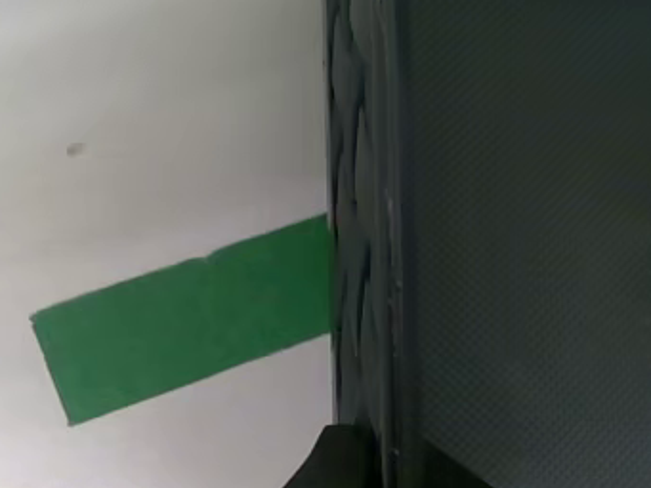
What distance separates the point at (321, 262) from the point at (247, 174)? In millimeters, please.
Roughly 25 millimeters

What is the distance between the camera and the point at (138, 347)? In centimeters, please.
Roughly 15.8 centimeters

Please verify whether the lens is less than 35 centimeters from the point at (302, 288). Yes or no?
Yes

